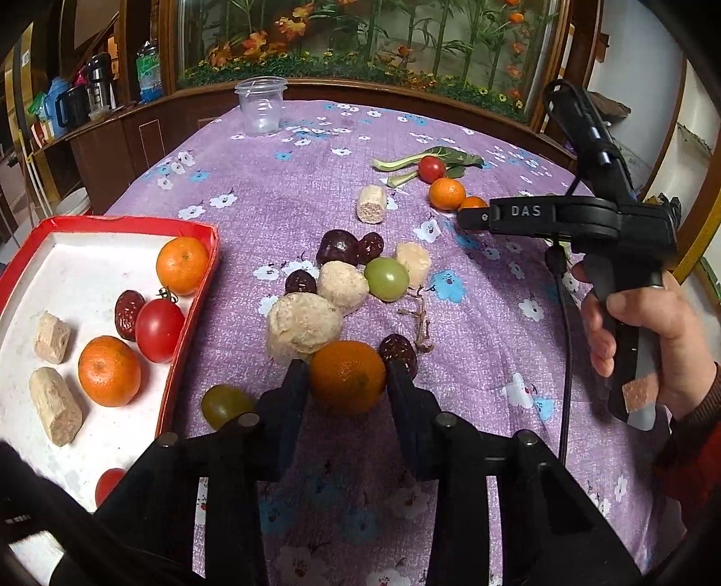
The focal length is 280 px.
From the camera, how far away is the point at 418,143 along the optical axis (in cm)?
38.9

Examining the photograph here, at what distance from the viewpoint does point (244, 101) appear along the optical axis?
0.995ft

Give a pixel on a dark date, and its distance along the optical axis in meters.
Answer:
(398, 351), 0.139 meters

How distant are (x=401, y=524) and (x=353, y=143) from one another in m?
0.409

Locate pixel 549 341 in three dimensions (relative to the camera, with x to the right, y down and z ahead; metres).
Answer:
(0.153, 0.035, 0.167)

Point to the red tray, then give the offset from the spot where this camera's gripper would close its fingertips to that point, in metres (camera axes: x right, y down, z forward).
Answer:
(191,316), offset (-0.076, -0.025, -0.009)

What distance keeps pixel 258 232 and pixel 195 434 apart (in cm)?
15.2

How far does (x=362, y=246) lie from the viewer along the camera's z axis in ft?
0.605

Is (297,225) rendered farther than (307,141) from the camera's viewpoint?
No

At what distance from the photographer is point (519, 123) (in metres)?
1.002

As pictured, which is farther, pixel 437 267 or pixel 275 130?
pixel 275 130

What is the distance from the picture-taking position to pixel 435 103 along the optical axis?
0.957 m

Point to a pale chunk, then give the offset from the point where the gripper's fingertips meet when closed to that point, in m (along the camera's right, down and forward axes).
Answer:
(301, 323), offset (-0.021, -0.022, -0.002)

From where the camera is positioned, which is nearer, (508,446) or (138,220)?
(508,446)

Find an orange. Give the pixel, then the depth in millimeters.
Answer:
(348, 375), 108 millimeters

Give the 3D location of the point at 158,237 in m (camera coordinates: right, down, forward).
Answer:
(-0.135, -0.041, 0.163)

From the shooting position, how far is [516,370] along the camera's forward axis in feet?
0.484

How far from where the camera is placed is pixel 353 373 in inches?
4.29

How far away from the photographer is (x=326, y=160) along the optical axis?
0.972 ft

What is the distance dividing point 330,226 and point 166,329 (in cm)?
14.5

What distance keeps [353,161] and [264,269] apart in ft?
0.655
